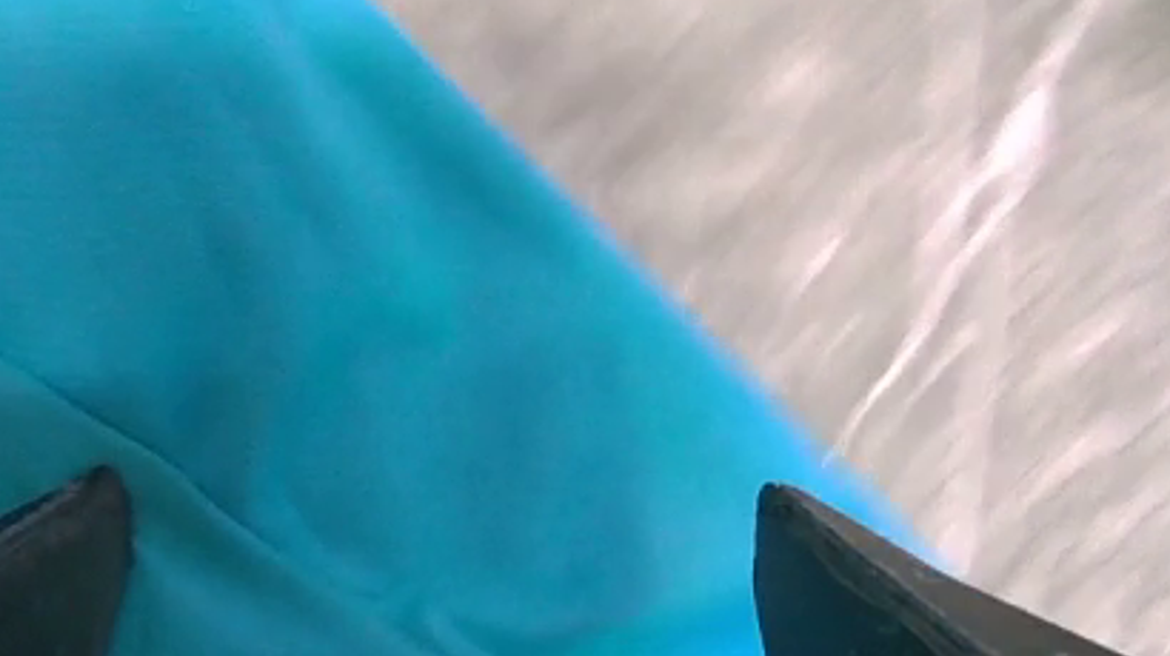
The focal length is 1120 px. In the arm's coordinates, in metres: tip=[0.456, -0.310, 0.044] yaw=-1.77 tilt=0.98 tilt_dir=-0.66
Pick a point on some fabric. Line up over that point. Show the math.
Fabric: pixel (1, 166)
Going straight down, the gripper lands at: (349, 482)
Gap right in the image ≈ -0.049 m
Gap up in the image ≈ 0.043 m
Image right, in the arm's axes = (cos(yaw), sin(yaw)) = (cos(-1.77), sin(-1.77)) = (-0.198, -0.980)
Image up, in the arm's axes = (-sin(yaw), cos(yaw)) = (0.980, -0.198)
Move = gap right × image right + gap up × image up = -0.049 × (-0.198, -0.980) + 0.043 × (0.980, -0.198) = (0.052, 0.040) m
Target = tip + move = (0.456, -0.310) + (0.052, 0.040) = (0.508, -0.270) m
Length of the move = √(0.052² + 0.040²) = 0.066 m
Lined up to begin with (within 0.02 m)? 0.066 ≥ 0.02, so no
